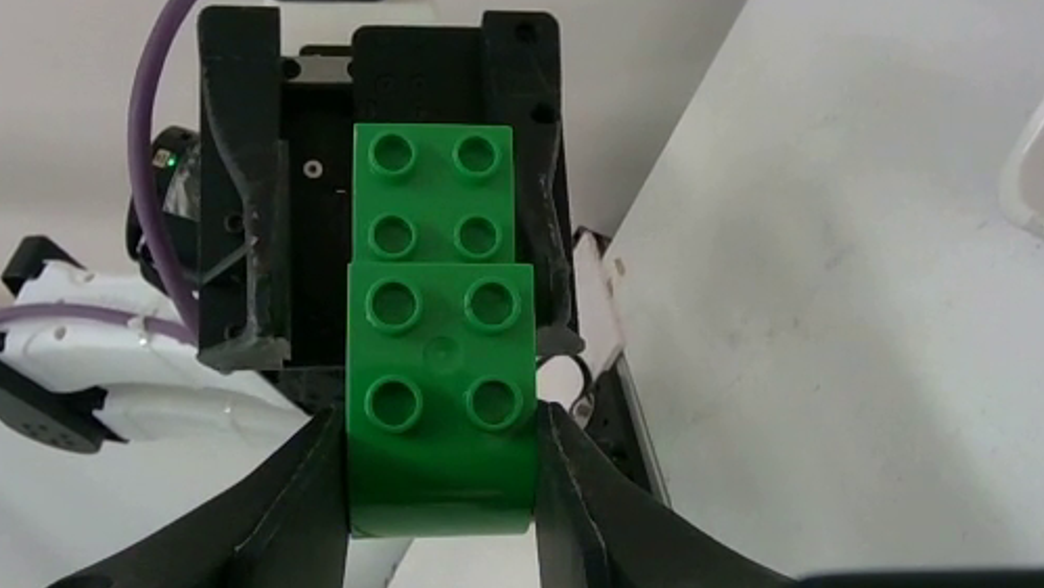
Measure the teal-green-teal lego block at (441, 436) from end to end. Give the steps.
True size ≈ 4.5 cm
Edges: (441, 264), (441, 534)
Size in pixels = 534 - 264 = 270 px
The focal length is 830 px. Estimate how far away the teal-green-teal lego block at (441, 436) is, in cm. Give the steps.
Depth = focal length · true size / size in pixels = 830 · 4.5 / 270 = 13.8 cm
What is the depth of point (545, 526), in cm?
12.2
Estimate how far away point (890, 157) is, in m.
0.382
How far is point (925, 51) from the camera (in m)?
0.383
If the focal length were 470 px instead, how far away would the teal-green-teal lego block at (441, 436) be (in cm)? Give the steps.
Depth = focal length · true size / size in pixels = 470 · 4.5 / 270 = 7.8 cm
